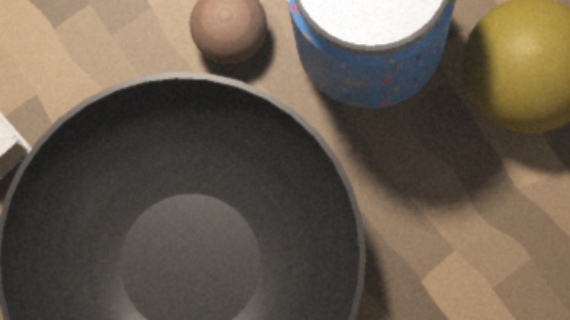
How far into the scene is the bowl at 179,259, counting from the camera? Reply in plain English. From the lens, the bowl at 179,259 is about 75.0 cm away.
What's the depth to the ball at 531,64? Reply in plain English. Along the camera's viewing axis, the ball at 531,64 is 69.3 cm out.
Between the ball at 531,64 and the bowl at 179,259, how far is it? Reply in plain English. The Euclidean distance from the bowl at 179,259 to the ball at 531,64 measures 20.3 cm.
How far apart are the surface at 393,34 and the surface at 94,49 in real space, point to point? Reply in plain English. Going straight from the surface at 393,34 to the surface at 94,49 covers 20.3 cm.
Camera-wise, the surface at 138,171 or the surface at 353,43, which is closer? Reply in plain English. The surface at 138,171 and the surface at 353,43 differ in depth, and the closer of them is the surface at 353,43.
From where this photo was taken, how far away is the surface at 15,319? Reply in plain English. Looking through the camera, the surface at 15,319 is about 70.6 cm away.
